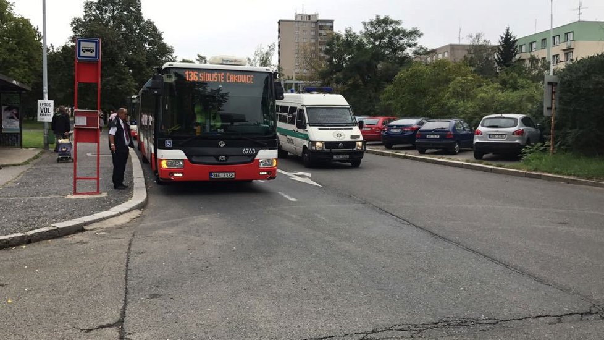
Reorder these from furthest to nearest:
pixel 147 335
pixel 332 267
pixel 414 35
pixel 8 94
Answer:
pixel 414 35 → pixel 8 94 → pixel 332 267 → pixel 147 335

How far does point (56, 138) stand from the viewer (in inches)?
781

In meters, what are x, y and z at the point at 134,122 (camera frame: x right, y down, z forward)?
(-9.47, -2.68, 30.53)

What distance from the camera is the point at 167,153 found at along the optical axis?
1088 cm

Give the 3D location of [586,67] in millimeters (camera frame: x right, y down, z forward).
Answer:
(7836, -2833, 14844)

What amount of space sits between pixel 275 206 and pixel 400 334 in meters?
6.04

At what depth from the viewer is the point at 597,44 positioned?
76125mm

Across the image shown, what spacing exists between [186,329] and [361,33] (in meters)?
66.9

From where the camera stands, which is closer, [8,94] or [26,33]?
[8,94]

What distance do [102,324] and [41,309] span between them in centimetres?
73

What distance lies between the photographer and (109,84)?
179ft

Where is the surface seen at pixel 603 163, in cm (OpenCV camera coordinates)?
(788, -17, 1410)

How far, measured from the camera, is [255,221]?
8.50 meters

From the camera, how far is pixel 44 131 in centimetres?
2286

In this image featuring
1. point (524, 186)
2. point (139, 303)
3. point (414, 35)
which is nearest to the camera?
point (139, 303)

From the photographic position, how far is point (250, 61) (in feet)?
206

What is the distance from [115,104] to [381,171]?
4779 cm

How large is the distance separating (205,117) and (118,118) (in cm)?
207

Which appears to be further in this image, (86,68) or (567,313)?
(86,68)

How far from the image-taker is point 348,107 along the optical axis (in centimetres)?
1822

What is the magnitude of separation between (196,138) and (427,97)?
2786 cm

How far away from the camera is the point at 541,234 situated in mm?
7477

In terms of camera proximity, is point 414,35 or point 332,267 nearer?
point 332,267
